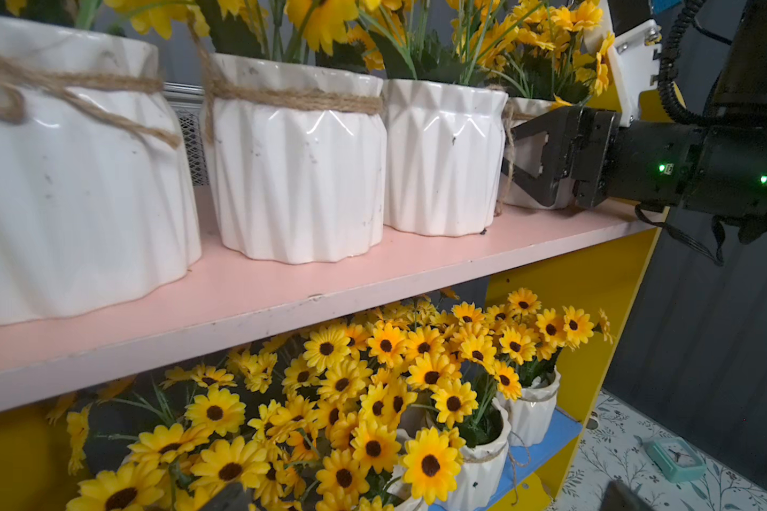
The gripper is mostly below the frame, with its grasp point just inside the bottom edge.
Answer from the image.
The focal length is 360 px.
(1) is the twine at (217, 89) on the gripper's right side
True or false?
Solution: False.
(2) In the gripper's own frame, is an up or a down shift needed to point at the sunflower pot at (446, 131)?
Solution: Up.
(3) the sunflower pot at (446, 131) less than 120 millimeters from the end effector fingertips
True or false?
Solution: False.
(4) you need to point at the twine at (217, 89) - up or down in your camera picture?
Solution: Up.
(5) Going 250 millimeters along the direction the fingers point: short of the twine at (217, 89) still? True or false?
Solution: False.
